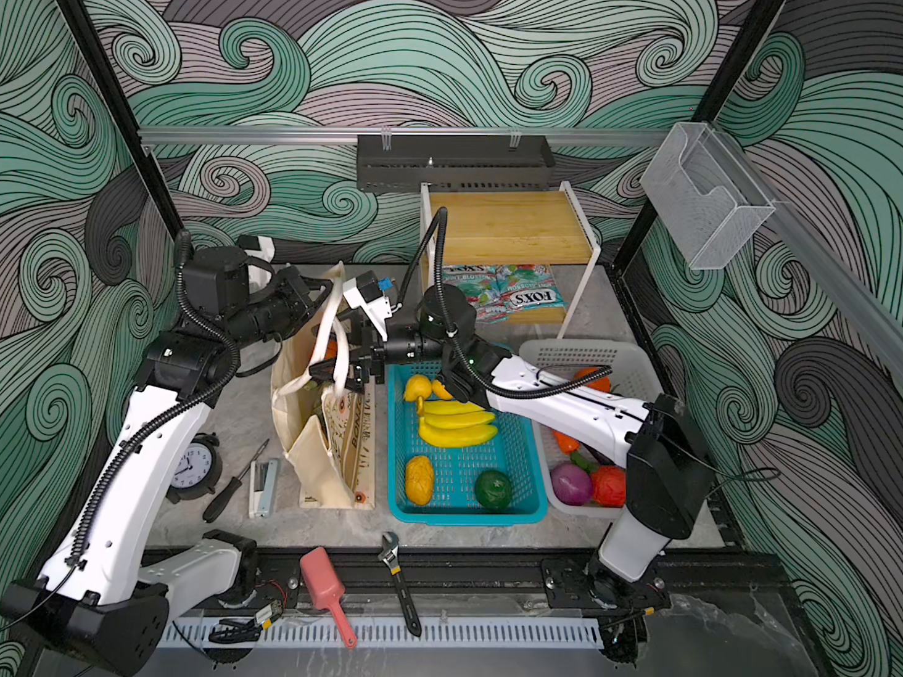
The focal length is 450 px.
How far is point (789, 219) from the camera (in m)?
0.730
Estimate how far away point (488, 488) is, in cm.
80.5
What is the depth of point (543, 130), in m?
0.972
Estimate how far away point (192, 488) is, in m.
0.823
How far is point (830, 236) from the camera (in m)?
0.688
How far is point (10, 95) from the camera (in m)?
0.673
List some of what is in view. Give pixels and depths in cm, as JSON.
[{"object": "yellow toy potato fruit", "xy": [420, 478], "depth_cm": 81.9}, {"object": "pink plastic scoop", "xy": [324, 582], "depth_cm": 73.2}, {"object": "teal Fox's candy bag", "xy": [519, 287], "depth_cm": 93.2}, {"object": "black adjustable wrench", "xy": [389, 552], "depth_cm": 77.5}, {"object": "black handled screwdriver", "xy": [232, 488], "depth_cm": 84.5}, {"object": "purple toy onion", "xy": [572, 484], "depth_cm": 79.7}]
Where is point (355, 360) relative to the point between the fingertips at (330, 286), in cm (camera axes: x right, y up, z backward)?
4.5, -9.8, 10.2
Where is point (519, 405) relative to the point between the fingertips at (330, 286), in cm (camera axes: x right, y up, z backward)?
24.9, -15.2, 12.0
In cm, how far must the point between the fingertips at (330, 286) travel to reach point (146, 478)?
35.2
